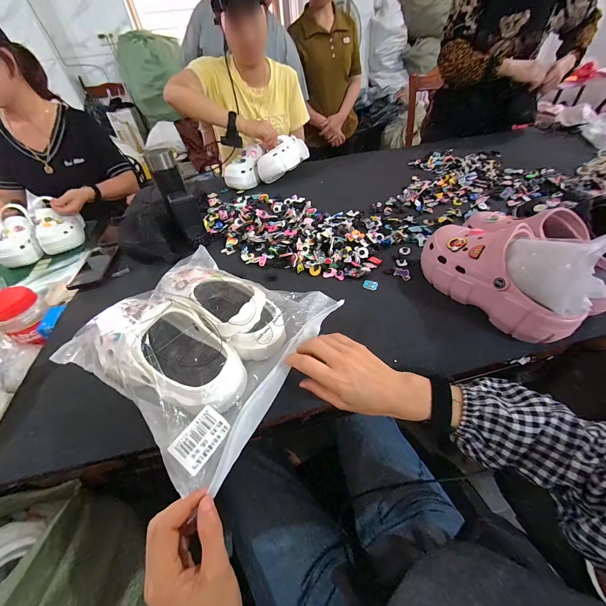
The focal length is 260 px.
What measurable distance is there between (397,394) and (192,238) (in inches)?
22.50

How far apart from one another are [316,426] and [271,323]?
0.35 meters

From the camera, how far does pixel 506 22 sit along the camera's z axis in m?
0.88

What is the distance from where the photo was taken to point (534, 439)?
10.53 inches

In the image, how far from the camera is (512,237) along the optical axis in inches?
15.80

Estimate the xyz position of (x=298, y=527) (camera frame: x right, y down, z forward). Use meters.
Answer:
(-0.008, 0.413, 0.484)

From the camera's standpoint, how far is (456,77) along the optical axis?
103.6cm

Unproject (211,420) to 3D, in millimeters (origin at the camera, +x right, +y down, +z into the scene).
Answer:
(-106, 135, 304)

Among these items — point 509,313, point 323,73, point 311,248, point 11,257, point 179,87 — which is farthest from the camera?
point 323,73

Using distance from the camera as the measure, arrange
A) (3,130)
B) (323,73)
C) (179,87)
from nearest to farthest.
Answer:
(179,87)
(3,130)
(323,73)

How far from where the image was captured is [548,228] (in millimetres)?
448

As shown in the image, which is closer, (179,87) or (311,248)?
(311,248)

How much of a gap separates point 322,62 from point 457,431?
163.6 centimetres

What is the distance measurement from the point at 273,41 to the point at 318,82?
11.26 inches

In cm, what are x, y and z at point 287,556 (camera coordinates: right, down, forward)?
(-2.6, 42.9, 44.6)

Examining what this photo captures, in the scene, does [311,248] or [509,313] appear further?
[311,248]

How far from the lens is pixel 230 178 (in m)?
0.88

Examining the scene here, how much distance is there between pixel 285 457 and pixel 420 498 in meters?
0.27

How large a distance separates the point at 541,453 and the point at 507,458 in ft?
0.12

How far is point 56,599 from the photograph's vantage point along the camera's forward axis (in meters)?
0.28

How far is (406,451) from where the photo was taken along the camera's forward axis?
0.55 m

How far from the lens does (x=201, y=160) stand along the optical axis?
220.5 cm

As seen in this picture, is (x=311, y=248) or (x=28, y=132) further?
(x=28, y=132)
